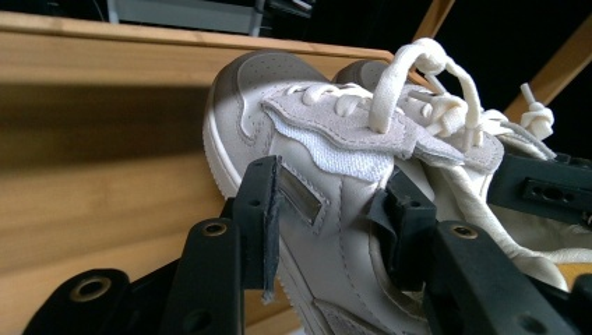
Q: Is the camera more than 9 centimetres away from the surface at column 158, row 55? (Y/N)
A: Y
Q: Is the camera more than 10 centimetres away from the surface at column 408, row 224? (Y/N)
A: N
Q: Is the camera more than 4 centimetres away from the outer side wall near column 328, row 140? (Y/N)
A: Y
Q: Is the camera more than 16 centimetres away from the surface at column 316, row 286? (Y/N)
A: N
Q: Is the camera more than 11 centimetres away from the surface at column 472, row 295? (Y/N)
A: N
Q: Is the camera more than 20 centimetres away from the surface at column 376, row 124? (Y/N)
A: N
